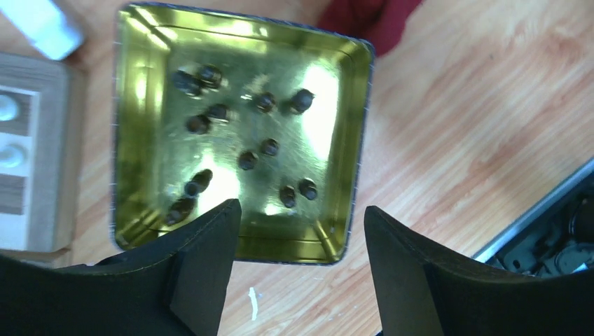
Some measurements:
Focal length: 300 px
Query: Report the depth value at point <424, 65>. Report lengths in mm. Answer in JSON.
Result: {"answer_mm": 275}
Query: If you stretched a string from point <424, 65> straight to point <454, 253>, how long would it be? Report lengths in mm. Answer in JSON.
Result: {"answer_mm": 233}
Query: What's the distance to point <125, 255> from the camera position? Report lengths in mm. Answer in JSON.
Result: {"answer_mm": 79}
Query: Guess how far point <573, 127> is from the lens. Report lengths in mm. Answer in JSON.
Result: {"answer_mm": 303}
